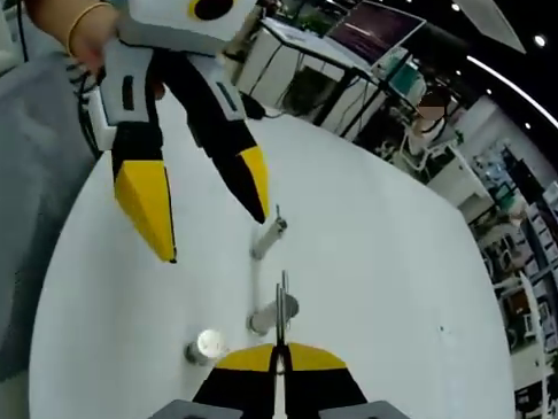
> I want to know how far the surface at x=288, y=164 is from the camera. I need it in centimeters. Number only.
41.2
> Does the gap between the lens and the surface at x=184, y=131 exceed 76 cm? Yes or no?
no
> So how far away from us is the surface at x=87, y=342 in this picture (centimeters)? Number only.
13.2
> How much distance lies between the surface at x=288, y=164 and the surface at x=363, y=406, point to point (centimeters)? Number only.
38.7
